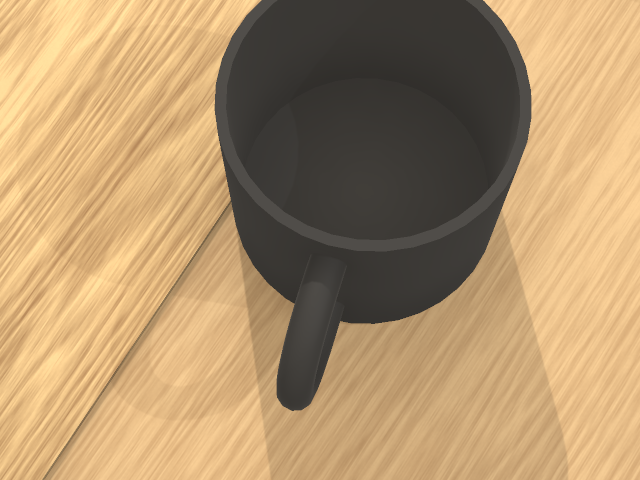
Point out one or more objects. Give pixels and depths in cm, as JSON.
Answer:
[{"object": "mug", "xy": [367, 157], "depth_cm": 42.6}]

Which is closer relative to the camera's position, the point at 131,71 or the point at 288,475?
the point at 288,475

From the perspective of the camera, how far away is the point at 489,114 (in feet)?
1.310

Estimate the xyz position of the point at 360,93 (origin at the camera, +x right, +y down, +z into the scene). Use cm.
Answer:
(1.3, -4.6, 43.3)

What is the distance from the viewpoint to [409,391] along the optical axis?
0.411m

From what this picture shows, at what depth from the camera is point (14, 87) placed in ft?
1.438

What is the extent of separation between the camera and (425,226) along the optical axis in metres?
0.420

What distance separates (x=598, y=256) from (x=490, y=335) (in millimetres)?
43

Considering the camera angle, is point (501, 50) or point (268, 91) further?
point (268, 91)

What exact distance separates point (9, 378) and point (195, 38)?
0.406 ft

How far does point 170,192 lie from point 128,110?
3.1 centimetres

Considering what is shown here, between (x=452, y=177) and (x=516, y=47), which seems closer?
(x=516, y=47)

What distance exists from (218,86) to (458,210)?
100 mm

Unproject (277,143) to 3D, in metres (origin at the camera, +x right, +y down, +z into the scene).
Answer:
(-0.013, -0.030, 0.428)

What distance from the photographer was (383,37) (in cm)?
40.6

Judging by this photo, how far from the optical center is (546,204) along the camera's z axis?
1.406ft

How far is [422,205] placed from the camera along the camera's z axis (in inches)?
16.60

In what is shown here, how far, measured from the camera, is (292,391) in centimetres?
35.4
